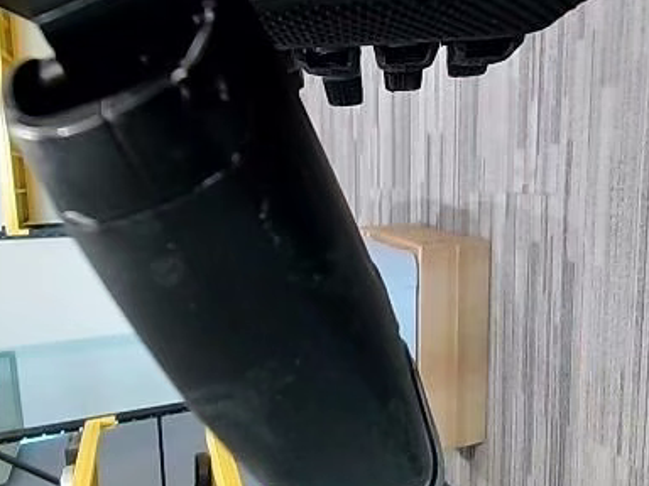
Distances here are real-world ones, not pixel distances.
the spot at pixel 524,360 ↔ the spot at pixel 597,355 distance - 7.8 in.
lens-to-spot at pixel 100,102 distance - 2.0 in.
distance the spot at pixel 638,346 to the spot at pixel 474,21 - 35.1 in.
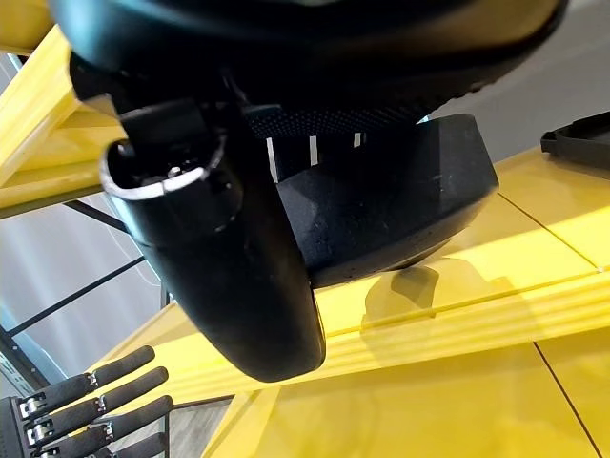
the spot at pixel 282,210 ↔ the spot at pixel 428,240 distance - 1.9 in.
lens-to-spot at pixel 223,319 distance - 2.8 in.
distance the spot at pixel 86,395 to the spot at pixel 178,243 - 10.7 in.
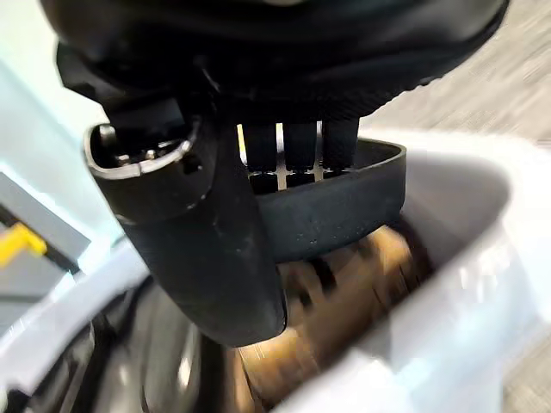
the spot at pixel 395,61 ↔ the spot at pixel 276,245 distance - 2.1 in.
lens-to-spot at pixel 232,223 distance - 2.4 in.
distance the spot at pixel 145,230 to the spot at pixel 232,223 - 0.7 in.
